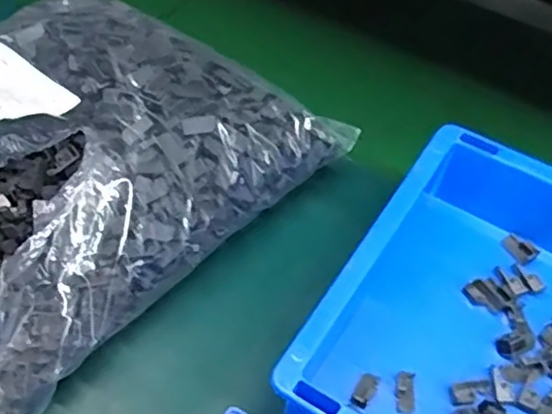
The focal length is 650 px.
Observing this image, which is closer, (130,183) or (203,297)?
(130,183)

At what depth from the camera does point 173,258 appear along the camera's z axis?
383mm

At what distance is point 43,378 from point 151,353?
2.84 inches

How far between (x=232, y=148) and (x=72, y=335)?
0.499 feet

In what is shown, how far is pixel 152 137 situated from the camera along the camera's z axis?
38.8 centimetres

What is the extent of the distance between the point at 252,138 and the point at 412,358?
0.16 meters

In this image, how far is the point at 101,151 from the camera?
36.8 centimetres

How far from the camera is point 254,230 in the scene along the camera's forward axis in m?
0.45

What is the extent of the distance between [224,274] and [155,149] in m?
0.10

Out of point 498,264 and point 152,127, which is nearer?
point 152,127

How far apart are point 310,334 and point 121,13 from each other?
0.828 feet

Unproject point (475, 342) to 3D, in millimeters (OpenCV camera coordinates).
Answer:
(115, 80, 403)

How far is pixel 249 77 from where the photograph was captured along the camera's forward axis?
17.59 inches

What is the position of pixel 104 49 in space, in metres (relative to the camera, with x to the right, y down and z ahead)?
(-0.111, -0.102, 0.412)

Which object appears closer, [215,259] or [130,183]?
[130,183]

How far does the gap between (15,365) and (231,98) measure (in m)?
0.22

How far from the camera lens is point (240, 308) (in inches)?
16.41

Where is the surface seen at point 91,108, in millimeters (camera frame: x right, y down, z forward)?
(-115, -62, 394)

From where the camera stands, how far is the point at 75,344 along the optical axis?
346 mm

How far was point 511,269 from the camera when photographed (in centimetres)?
43.1

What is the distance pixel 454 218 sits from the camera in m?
0.45
